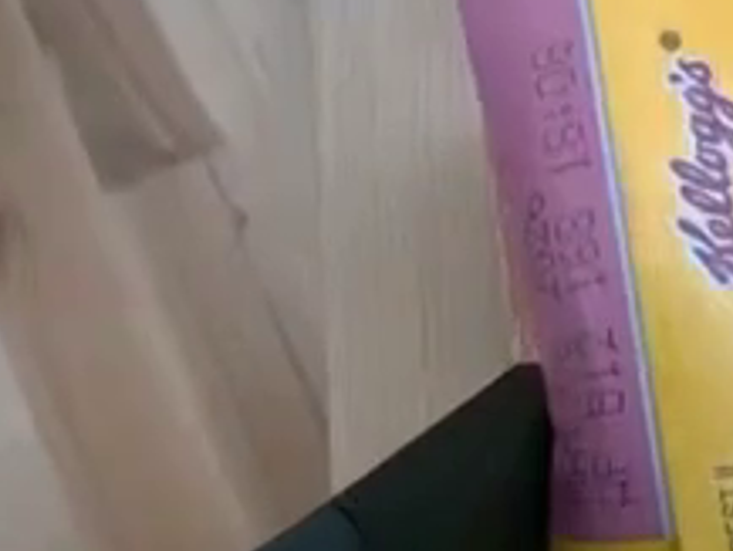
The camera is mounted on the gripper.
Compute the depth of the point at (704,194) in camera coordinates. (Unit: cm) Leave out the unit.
8.5
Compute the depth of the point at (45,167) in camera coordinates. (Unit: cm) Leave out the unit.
36.9
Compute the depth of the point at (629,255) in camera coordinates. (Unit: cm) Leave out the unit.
8.6
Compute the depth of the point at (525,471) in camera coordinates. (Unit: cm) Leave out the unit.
8.6
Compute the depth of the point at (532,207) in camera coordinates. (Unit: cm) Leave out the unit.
9.1
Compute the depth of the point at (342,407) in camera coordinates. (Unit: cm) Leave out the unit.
20.8
